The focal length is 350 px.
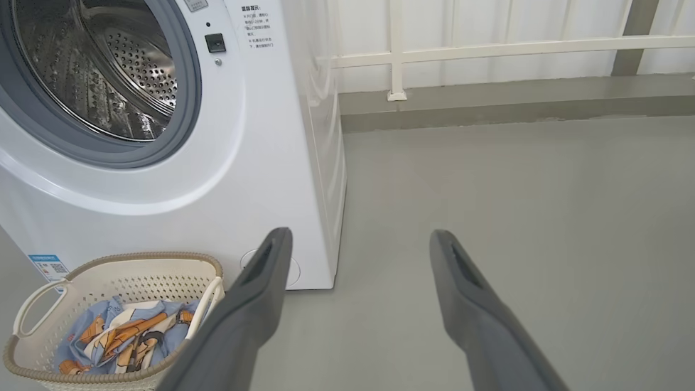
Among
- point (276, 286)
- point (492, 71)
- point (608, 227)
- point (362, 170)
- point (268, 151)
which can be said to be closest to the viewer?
point (276, 286)

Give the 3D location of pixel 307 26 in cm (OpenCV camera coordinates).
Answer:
(-5.8, -24.1, 49.2)

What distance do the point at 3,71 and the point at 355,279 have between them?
62.9 cm

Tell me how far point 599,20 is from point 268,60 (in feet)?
3.93

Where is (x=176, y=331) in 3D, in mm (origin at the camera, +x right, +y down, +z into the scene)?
(-264, 209, 547)

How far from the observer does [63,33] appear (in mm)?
533

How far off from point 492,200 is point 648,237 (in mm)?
303

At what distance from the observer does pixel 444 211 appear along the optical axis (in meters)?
0.82

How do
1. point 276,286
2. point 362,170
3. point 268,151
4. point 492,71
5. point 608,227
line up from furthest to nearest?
point 492,71 > point 362,170 > point 608,227 > point 268,151 > point 276,286

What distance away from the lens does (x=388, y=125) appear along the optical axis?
1.21 metres

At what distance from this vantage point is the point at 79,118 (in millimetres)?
543

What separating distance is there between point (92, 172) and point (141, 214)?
0.10 meters

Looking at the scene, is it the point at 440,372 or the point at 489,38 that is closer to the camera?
the point at 440,372

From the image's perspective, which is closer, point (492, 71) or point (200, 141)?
point (200, 141)

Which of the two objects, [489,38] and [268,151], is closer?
[268,151]

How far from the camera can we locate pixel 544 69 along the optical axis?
1256 millimetres

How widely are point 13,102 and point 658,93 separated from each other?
160.8 cm

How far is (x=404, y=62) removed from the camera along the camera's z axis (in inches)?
45.36

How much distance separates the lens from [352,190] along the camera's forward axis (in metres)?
0.93

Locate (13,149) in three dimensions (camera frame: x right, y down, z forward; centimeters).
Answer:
(-50.9, -6.9, 51.6)

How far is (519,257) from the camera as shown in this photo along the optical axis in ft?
2.23

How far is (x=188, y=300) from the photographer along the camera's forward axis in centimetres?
63.1

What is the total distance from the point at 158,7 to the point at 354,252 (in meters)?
0.54
